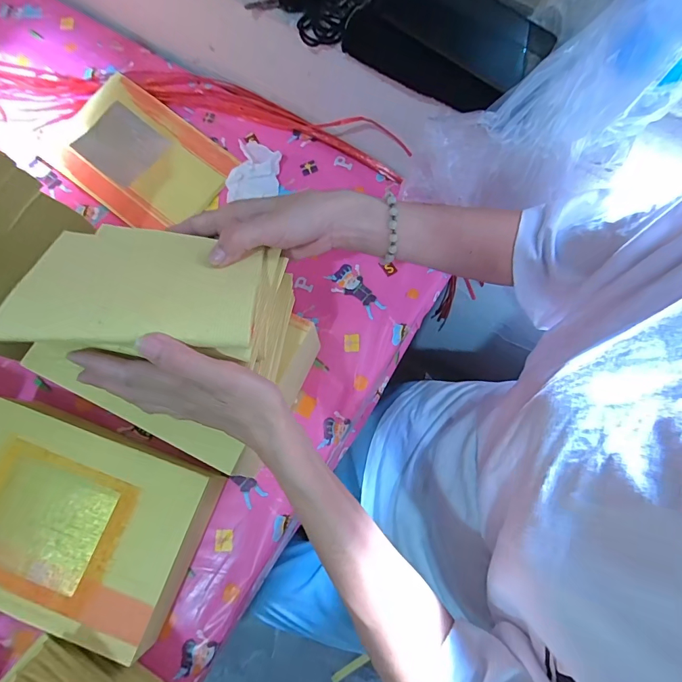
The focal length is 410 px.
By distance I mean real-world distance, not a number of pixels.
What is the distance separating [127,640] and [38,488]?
159 millimetres

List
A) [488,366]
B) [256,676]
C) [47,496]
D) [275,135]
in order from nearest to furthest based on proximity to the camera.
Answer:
[47,496]
[275,135]
[488,366]
[256,676]

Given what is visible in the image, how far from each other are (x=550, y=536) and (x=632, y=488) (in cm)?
5.8

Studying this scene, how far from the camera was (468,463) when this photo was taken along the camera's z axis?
0.465 metres

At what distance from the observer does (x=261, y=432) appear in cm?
28.4

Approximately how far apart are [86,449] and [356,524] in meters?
0.273

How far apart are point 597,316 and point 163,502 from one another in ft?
1.334

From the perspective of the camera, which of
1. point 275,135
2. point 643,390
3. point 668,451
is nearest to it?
point 668,451

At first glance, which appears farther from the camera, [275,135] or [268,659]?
[268,659]

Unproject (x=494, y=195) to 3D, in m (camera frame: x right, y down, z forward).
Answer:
(0.162, -0.154, 0.428)

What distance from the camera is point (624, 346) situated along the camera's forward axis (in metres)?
0.239

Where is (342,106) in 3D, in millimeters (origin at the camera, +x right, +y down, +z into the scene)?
(2, -289, 500)

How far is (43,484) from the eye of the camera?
380 mm

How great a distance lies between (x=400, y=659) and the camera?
0.891 ft

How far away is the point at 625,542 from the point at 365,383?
29.7cm

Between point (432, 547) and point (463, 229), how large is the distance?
1.203 ft

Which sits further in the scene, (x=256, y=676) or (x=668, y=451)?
(x=256, y=676)

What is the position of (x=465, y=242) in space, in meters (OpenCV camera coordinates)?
(0.115, -0.091, 0.376)

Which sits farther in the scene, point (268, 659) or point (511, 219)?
point (268, 659)

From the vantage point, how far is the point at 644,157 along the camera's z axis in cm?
39.9

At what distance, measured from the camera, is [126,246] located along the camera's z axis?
1.063 feet

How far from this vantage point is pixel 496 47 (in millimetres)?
454

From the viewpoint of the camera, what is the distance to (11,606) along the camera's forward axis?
1.155 feet
